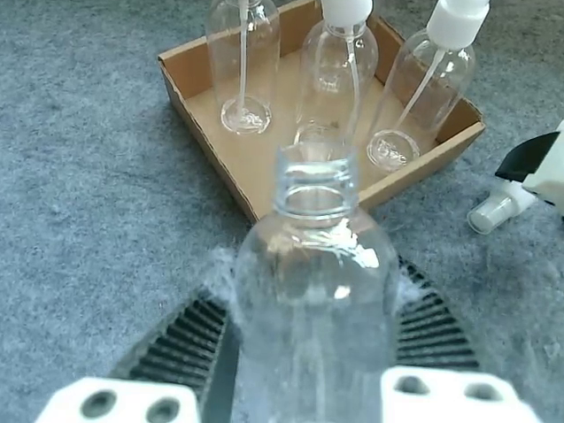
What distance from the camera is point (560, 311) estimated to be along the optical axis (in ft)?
0.79

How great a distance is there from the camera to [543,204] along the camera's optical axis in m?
0.27

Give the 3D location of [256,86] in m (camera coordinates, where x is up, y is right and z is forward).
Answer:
(0.078, -0.016, 0.250)

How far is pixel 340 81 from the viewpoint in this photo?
0.699ft

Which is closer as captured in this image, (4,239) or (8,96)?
(4,239)

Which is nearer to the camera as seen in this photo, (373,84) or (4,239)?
(4,239)

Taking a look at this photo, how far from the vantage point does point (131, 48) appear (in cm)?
32.1

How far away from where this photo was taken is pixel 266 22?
0.709 feet

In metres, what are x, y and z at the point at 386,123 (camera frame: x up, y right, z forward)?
(0.054, 0.064, 0.243)

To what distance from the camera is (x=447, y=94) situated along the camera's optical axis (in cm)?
20.9

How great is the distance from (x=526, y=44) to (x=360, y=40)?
0.23 m

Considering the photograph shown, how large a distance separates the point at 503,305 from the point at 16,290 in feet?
0.94

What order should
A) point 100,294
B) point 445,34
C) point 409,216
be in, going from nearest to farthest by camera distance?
point 445,34, point 100,294, point 409,216

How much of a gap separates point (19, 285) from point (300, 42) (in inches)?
10.23

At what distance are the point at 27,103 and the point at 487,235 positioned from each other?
33.3 centimetres

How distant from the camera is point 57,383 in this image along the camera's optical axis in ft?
0.69

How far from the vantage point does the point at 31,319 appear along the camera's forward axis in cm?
22.4
